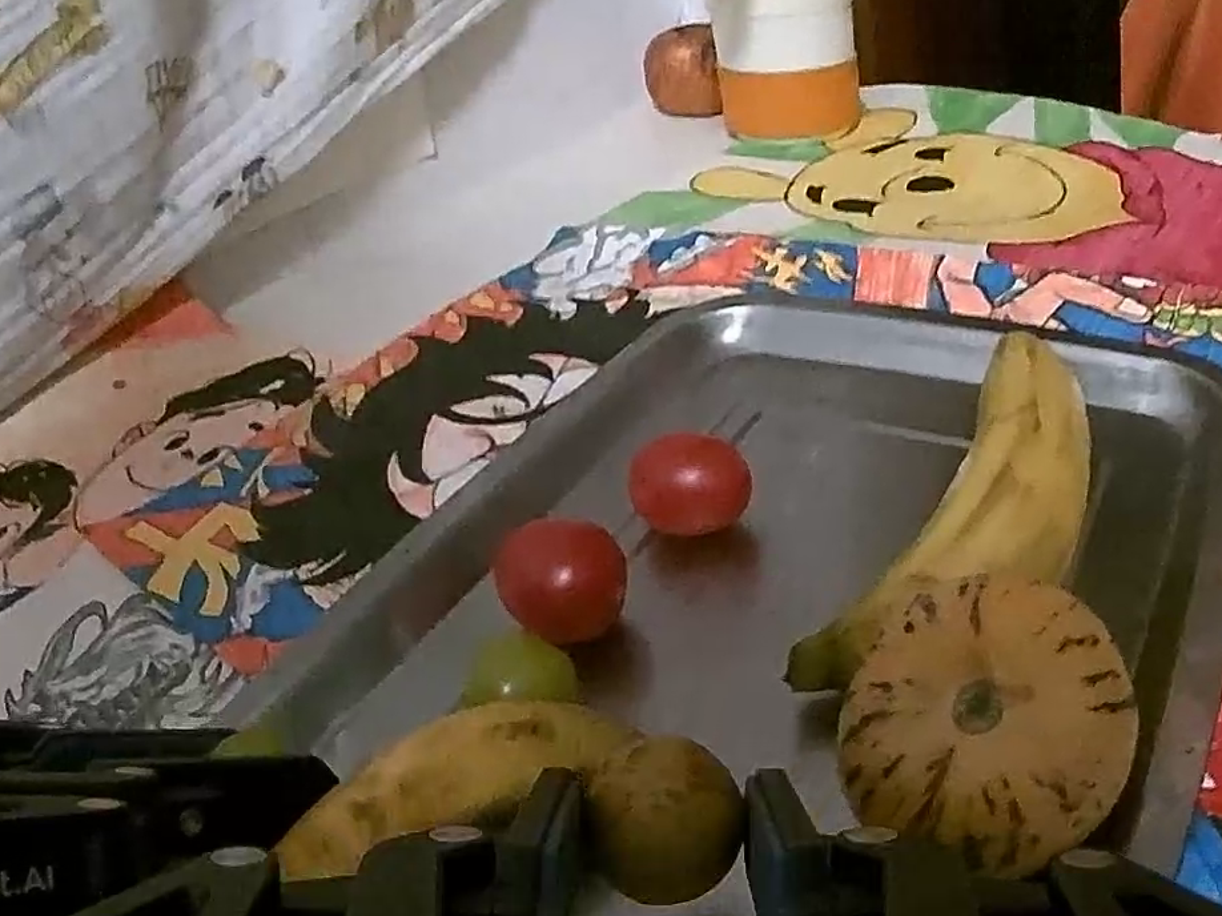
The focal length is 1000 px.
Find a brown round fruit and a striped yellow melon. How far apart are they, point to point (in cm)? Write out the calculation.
Brown round fruit: pixel (666, 818), depth ≈ 13.0 cm
Striped yellow melon: pixel (985, 724), depth ≈ 15.1 cm
Difference across the image ≈ 5.1 cm
Depth difference = 15.1 - 13.0 = 2.1 cm
Straight-line distance = √(difference across the image² + depth difference²) = √(5.1² + 2.1²) = 5.5 cm
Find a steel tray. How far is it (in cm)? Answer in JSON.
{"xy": [919, 358], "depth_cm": 31.3}
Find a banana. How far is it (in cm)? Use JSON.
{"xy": [1012, 491], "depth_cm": 21.1}
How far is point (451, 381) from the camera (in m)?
0.361
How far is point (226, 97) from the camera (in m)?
0.403
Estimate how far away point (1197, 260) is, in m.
0.339
